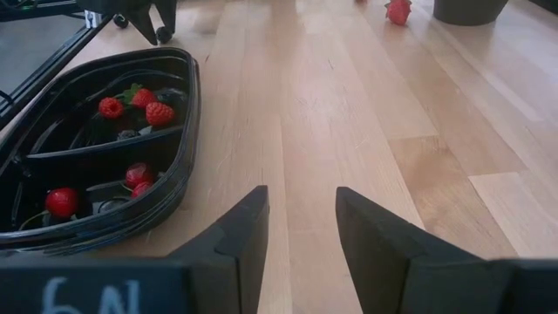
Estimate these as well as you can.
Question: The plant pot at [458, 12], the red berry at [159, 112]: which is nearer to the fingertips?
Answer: red berry

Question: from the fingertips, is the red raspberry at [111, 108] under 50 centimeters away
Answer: yes

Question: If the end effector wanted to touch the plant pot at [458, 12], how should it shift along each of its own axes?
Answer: right 22.9 centimeters; up 10.5 centimeters; forward 32.5 centimeters

